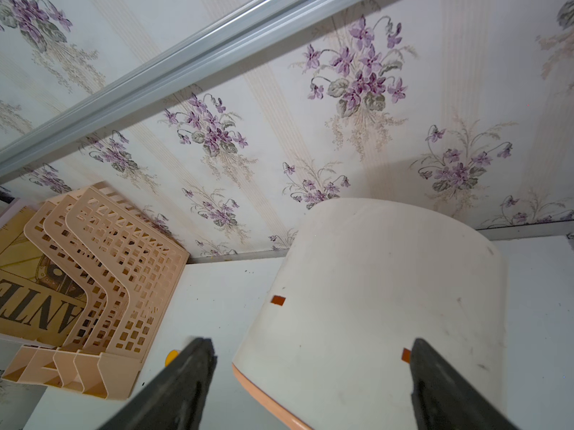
The distance from the camera to the point at (x=547, y=338) is 28.4cm.
Of the point at (x=328, y=300) and the point at (x=485, y=413), the one sitting further away is the point at (x=328, y=300).
Along the camera's viewing axis, the point at (x=272, y=35) is 21.8cm out.
In camera coordinates, the point at (x=303, y=88) has a depth of 30.0cm.
Seen from the camera, of the point at (x=338, y=381) and the point at (x=563, y=42) the further one is the point at (x=563, y=42).
As the crow flies, the point at (x=563, y=42) to the point at (x=338, y=381) is 35.0cm.
The actual distance between the point at (x=303, y=88) and the point at (x=547, y=338) is close to 42.8cm.
